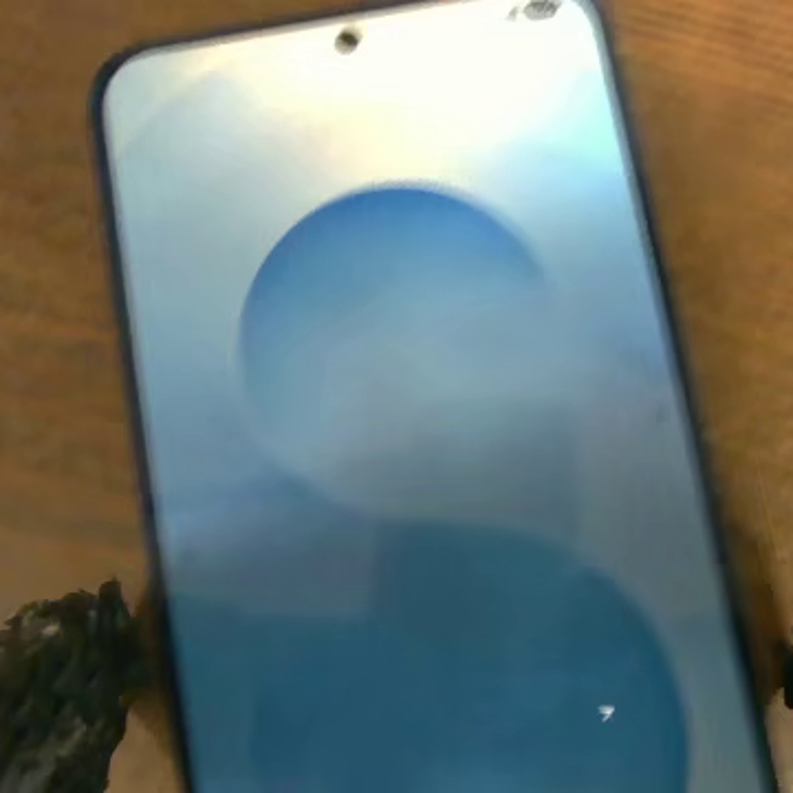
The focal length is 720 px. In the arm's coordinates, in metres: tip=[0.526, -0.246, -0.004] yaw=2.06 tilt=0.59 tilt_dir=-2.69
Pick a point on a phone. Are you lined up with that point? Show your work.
Phone: pixel (452, 620)
Going straight down, the gripper lands at: (466, 646)
Gap right in the image ≈ -0.003 m
Gap up in the image ≈ 0.004 m
Image right, in the arm's axes = (cos(yaw), sin(yaw)) = (cos(2.06), sin(2.06)) = (-0.470, 0.883)
Image up, in the arm's axes = (-sin(yaw), cos(yaw)) = (-0.883, -0.470)
Move = gap right · image right + gap up · image up = -0.003 · (-0.470, 0.883) + 0.004 · (-0.883, -0.470) = (-0.002, -0.005) m
New position = tip + move = (0.526, -0.246) + (-0.002, -0.005) = (0.524, -0.251) m
Length of the move = √((-0.002)² + (-0.005)²) = 0.005 m
Lined up (within 0.02 m)? 0.005 < 0.02, so yes
